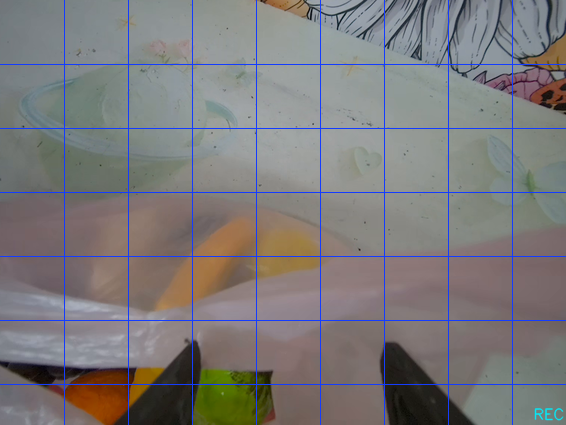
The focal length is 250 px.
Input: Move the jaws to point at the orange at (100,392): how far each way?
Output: 13.2 cm to the left, 9.4 cm down
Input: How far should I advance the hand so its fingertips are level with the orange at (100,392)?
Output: Roughly 4.3 cm
